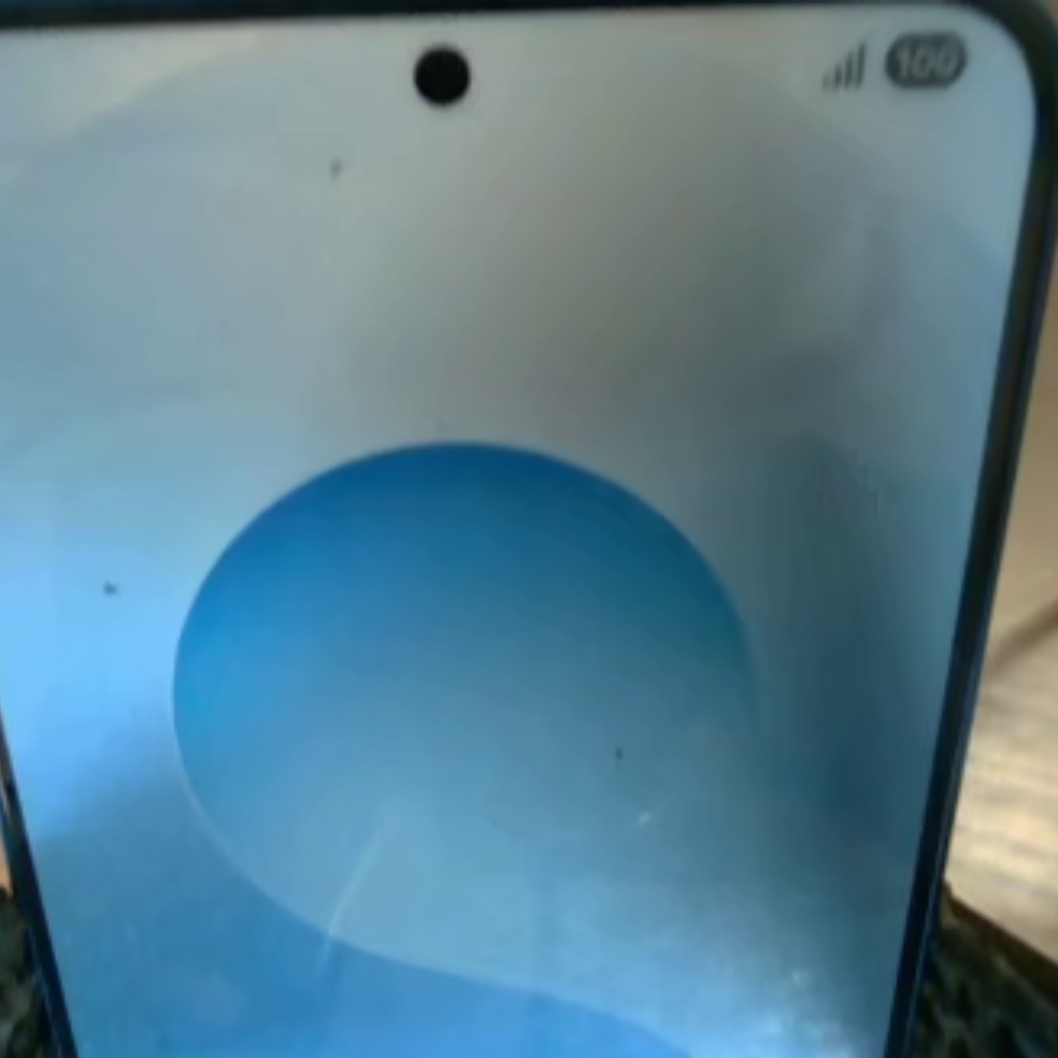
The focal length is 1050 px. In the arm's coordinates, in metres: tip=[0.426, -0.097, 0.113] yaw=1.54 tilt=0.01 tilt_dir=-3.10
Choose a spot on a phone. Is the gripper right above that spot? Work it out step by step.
Phone: at (459, 333)
Spot straight below the gripper: (476, 953)
Gap right in the picture ≈ -0.001 m
Gap up in the picture ≈ 0.057 m
Picture right, in the arm's axes = (cos(yaw), sin(yaw)) = (cos(1.54), sin(1.54)) = (0.031, 1.000)
Picture up, in the arm's axes = (-sin(yaw), cos(yaw)) = (-1.000, 0.031)
Move = gap right × picture right + gap up × picture up = -0.001 × (0.031, 1.000) + 0.057 × (-1.000, 0.031) = (-0.057, 0.001) m
Target = tip + move = (0.426, -0.097) + (-0.057, 0.001) = (0.369, -0.096) m
Distance to move = √((-0.057)² + 0.001²) = 0.057 m
Lined up (within 0.02 m)? 0.057 ≥ 0.02, so no
